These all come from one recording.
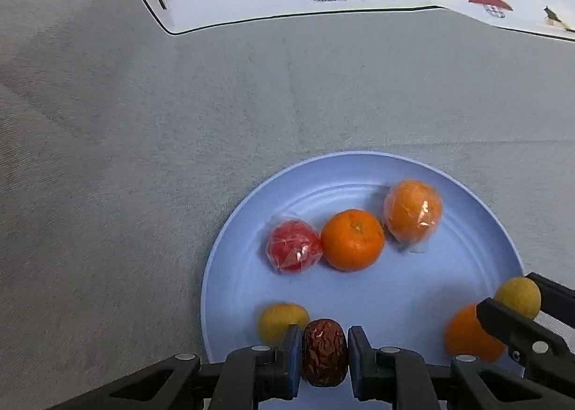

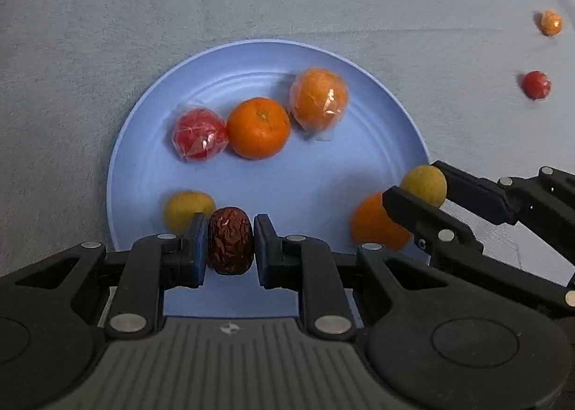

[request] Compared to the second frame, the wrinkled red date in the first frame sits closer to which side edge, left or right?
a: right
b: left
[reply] a
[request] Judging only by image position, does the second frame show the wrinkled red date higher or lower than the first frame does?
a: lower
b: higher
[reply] b
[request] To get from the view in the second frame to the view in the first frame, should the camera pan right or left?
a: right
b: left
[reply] b
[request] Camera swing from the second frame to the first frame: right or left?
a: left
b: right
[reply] a
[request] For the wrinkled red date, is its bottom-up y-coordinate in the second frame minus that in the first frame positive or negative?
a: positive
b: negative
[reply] a
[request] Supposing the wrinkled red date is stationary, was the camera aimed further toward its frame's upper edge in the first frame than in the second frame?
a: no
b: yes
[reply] b
